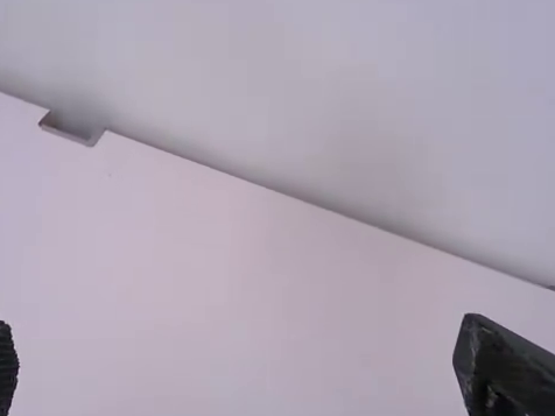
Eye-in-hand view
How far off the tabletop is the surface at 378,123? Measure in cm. 11.5
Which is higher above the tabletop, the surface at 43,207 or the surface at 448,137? surface at 448,137
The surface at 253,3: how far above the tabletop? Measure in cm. 18.2
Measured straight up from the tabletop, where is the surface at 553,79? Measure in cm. 21.1
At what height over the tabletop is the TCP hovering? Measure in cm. 26.6
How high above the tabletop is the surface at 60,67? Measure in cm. 4.2
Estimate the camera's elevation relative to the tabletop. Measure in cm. 35.6
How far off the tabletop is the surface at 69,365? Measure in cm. 0.0
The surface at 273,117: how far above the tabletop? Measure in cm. 7.8
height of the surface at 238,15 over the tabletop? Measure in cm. 16.8
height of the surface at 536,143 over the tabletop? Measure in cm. 15.2
